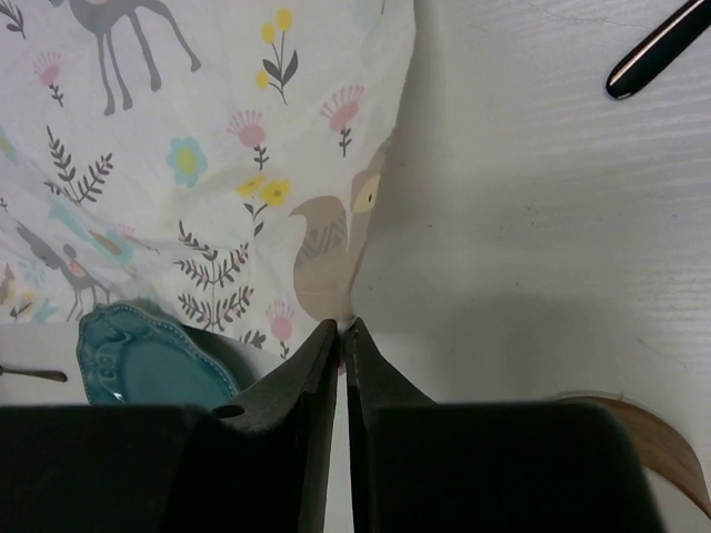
**With respect to the gripper, is the dark utensil at (661, 47) located on the left or on the right? Reply in plain English.**
Right!

**Teleop check — nudging the hand 4.7 in forward, would it still be short of the dark utensil at (661, 47)? True or false?**
False

